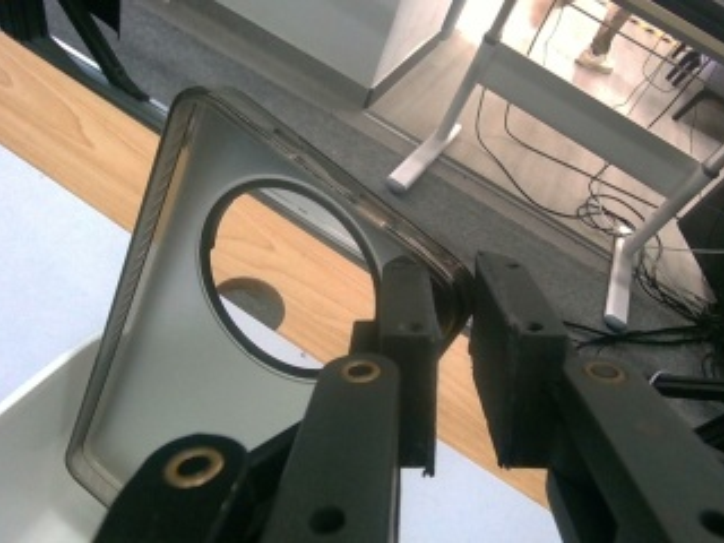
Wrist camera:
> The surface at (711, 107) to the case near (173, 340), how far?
Estimated: 322.4 cm.
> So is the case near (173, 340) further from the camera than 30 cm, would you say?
No.
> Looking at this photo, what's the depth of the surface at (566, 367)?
It's roughly 6.9 cm from the lens.
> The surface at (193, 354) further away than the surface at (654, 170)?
No.
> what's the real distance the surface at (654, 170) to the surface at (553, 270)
Around 43.9 cm.
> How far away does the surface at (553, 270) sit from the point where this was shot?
About 149.7 cm from the camera.
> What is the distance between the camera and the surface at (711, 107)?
Around 252.4 cm.
